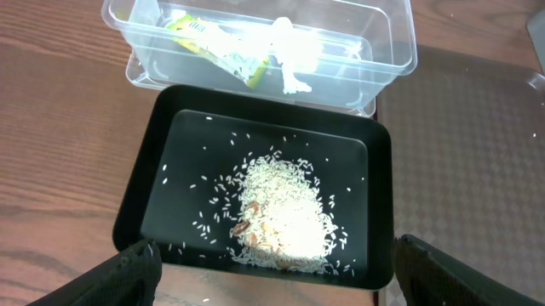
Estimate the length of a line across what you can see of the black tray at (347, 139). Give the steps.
True size ≈ 27.4 cm
Edge pixels: (133, 167), (392, 210)
Apparent size = √((392 − 133)² + (210 − 167)²) = 263 px
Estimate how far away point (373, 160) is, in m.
0.34
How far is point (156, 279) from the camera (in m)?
0.09
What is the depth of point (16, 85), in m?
0.33
